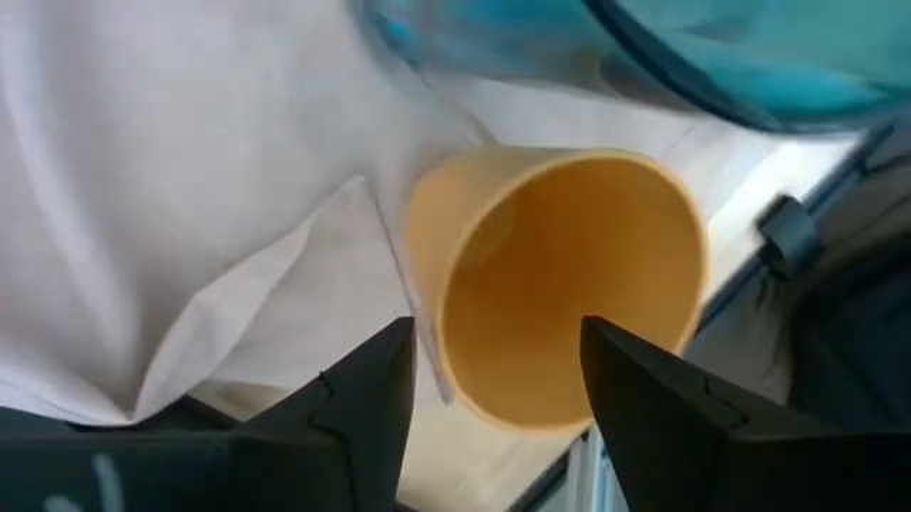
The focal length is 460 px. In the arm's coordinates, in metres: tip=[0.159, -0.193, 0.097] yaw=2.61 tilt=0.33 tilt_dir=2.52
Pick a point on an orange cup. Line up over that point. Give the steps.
Orange cup: pixel (561, 285)
Going straight down, the gripper lands at: (408, 223)
Gap right in the picture ≈ 0.046 m
Gap up in the picture ≈ -0.015 m
Picture right, in the arm's axes = (cos(yaw), sin(yaw)) = (cos(2.61), sin(2.61)) = (-0.862, 0.507)
Picture up, in the arm's axes = (-sin(yaw), cos(yaw)) = (-0.507, -0.862)
Move = gap right × picture right + gap up × picture up = 0.046 × (-0.862, 0.507) + (-0.015) × (-0.507, -0.862) = (-0.032, 0.036) m
Goal = tip + move = (0.159, -0.193) + (-0.032, 0.036) = (0.127, -0.157) m
Length of the move = √((-0.032)² + 0.036²) = 0.048 m
Lined up before moving (within 0.02 m)? 0.048 ≥ 0.02, so no
